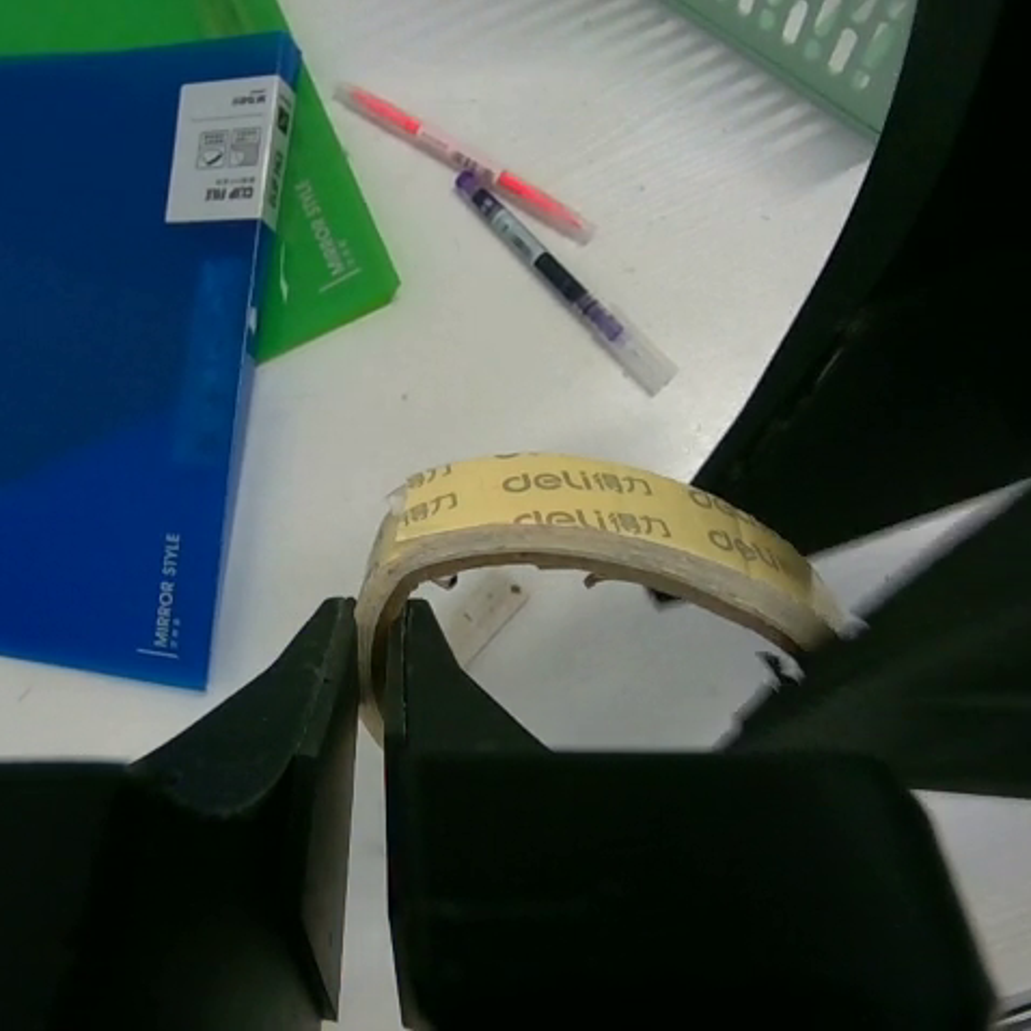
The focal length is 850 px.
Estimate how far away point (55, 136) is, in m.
0.440
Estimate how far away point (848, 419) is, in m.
0.138
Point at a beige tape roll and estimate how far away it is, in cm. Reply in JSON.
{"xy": [613, 523], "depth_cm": 11.5}
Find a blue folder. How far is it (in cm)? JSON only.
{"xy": [35, 503], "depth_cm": 42.1}
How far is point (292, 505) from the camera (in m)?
0.401
